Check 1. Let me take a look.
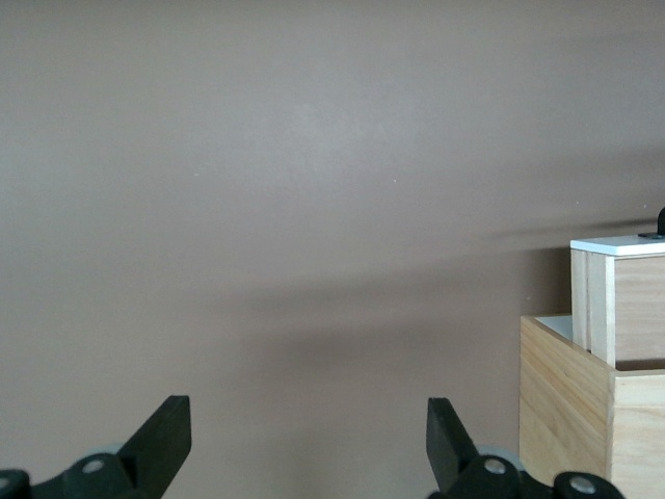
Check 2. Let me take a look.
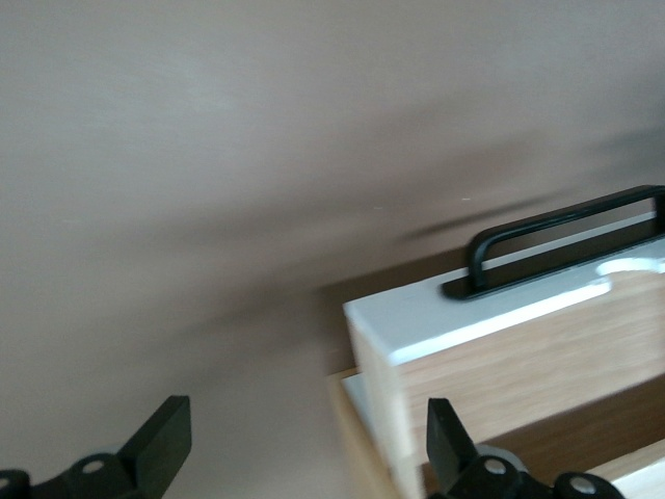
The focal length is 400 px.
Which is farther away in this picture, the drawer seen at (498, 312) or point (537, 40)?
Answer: point (537, 40)
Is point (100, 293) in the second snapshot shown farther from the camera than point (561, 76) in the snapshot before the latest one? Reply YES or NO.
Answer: NO
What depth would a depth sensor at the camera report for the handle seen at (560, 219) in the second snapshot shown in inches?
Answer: 10.8 in
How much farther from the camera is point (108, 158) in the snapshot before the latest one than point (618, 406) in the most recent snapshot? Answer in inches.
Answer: 8.9 in
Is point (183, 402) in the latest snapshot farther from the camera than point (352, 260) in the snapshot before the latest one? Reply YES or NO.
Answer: NO
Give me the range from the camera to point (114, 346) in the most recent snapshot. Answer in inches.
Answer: 13.7 in
